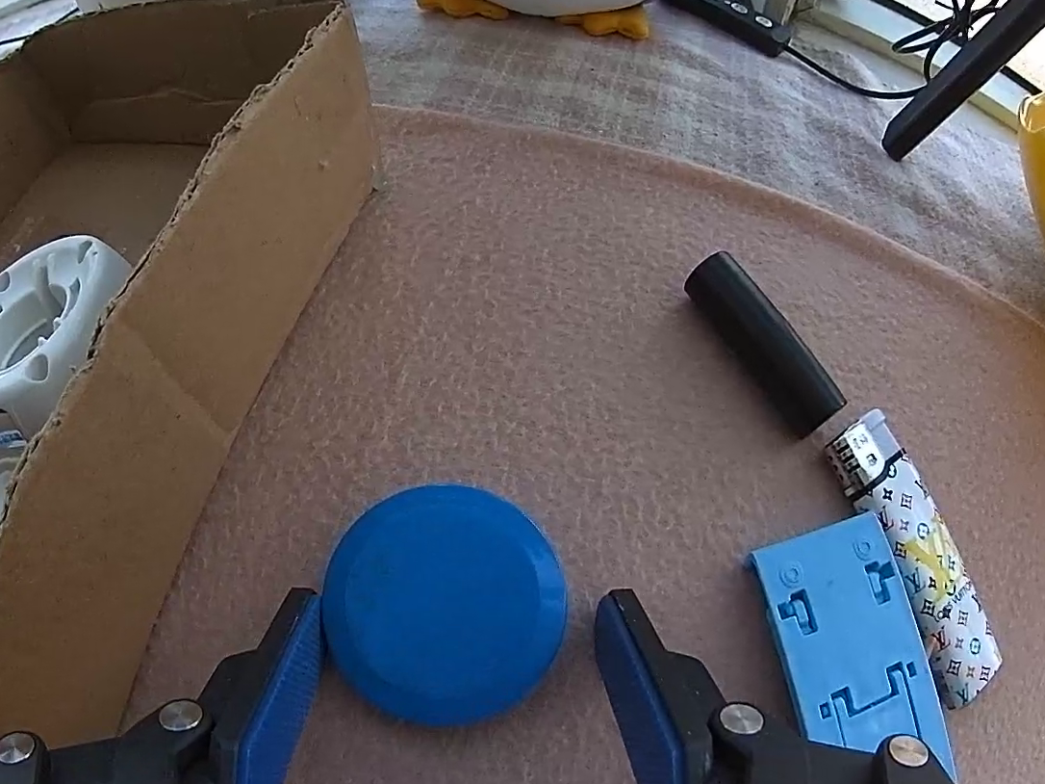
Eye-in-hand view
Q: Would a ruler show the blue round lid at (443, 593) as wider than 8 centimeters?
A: No
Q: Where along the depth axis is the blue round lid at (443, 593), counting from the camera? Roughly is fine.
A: It's about 12 centimeters away.
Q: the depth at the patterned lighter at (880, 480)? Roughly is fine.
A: Looks like 12 centimeters.
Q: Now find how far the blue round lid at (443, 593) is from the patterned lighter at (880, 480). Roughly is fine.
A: It comes to 11 centimeters.
